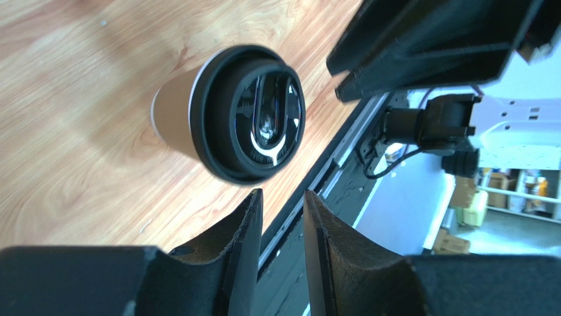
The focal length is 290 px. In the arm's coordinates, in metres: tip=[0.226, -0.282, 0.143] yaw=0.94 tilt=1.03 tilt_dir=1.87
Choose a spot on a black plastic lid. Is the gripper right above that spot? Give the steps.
Black plastic lid: pixel (248, 106)
Going straight down, the gripper lands at: (172, 168)
Gap right in the image ≈ -0.003 m
Gap up in the image ≈ 0.047 m
Image right, in the arm's axes = (cos(yaw), sin(yaw)) = (cos(0.94), sin(0.94)) = (0.590, 0.808)
Image up, in the arm's axes = (-sin(yaw), cos(yaw)) = (-0.808, 0.590)
Move = gap right × image right + gap up × image up = -0.003 × (0.590, 0.808) + 0.047 × (-0.808, 0.590) = (-0.040, 0.025) m
Target = tip + move = (0.226, -0.282) + (-0.040, 0.025) = (0.186, -0.257) m
Distance to move = √((-0.040)² + 0.025²) = 0.047 m
Lined up (within 0.02 m)? 0.047 ≥ 0.02, so no
